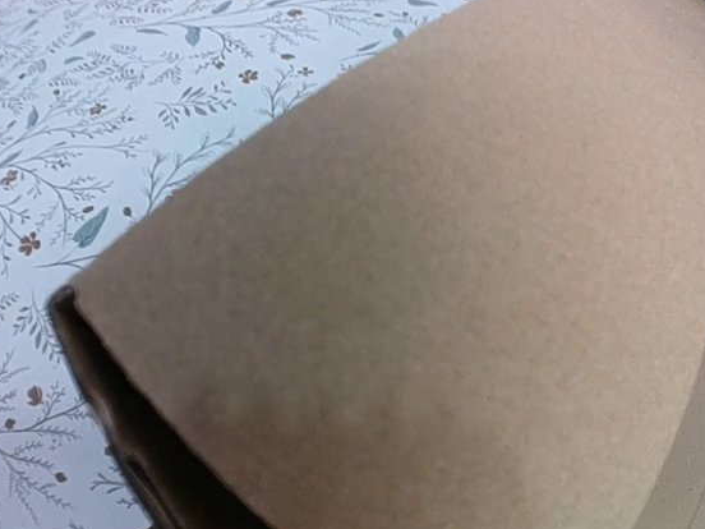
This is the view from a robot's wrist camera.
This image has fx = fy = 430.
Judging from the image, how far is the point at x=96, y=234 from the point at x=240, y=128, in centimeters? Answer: About 12.3cm
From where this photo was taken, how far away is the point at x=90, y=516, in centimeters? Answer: About 17.0cm
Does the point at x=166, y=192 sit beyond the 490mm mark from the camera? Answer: No
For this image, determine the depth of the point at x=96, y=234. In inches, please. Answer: About 9.7in
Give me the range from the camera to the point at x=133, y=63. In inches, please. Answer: About 12.7in
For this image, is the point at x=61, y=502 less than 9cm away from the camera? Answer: No
